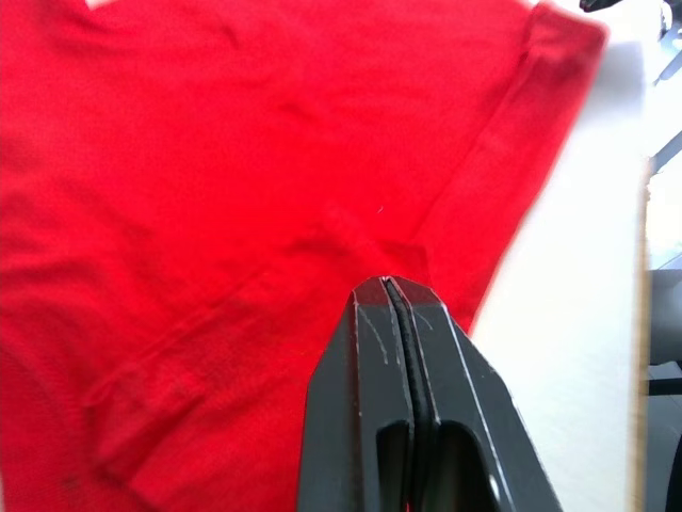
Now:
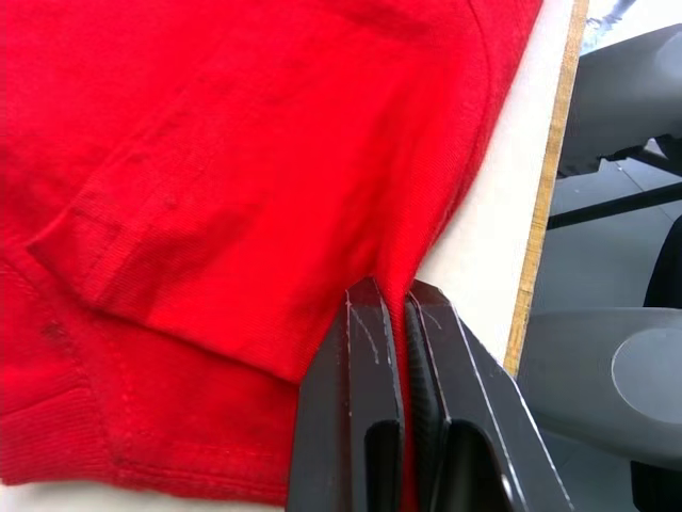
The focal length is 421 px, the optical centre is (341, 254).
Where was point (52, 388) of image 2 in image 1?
out of view
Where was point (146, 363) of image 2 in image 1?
out of view
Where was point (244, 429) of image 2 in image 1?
out of view
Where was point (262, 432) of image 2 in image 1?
out of view
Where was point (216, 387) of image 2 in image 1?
out of view
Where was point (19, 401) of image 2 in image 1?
out of view
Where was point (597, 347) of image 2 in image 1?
out of view
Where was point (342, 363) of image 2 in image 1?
on the gripper
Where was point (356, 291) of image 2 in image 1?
on the gripper
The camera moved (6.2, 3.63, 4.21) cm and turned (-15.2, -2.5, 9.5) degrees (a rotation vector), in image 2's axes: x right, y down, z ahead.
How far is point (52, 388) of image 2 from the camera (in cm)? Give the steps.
Same point in image 1: out of view, so can't triangulate
Depth ≈ 8.5 cm
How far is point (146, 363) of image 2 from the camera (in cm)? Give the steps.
Same point in image 1: out of view, so can't triangulate
Depth ≈ 8.9 cm
